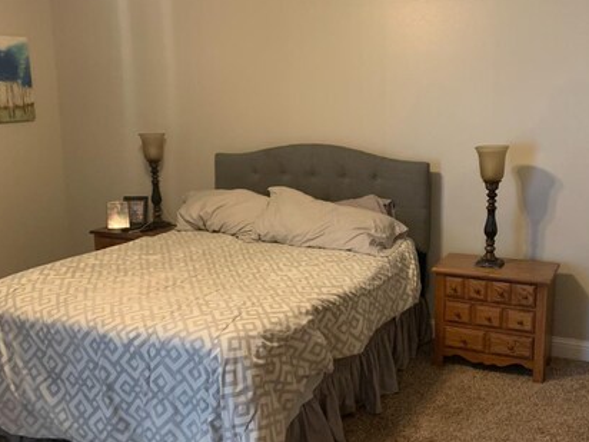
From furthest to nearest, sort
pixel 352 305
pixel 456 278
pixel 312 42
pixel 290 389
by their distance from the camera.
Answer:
pixel 312 42 > pixel 456 278 > pixel 352 305 > pixel 290 389

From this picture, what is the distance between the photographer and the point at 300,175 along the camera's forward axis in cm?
416

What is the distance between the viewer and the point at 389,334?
3428 millimetres

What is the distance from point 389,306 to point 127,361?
131 centimetres

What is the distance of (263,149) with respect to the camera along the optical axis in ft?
14.2

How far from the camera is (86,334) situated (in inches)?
102

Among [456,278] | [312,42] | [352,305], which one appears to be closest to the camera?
[352,305]

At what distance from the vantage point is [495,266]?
347cm

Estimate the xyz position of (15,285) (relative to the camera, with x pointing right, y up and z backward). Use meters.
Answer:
(-1.13, -0.26, -2.95)

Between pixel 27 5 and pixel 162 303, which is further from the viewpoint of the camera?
pixel 27 5

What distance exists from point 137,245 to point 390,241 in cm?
134

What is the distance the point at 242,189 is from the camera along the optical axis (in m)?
4.23

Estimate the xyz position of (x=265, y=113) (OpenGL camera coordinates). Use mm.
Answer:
(-178, 668, -4345)

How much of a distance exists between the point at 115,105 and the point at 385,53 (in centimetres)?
198

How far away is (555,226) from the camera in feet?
11.7

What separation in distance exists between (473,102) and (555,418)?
5.52 feet

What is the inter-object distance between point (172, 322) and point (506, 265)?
184 centimetres

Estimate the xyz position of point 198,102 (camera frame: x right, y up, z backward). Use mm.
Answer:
(-619, 769, -4561)

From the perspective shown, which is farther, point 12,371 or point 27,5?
point 27,5

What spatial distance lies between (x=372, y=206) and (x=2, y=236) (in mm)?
2570

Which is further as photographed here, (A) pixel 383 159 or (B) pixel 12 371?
(A) pixel 383 159

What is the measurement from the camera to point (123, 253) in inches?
139

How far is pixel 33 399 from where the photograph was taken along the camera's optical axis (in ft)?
9.05
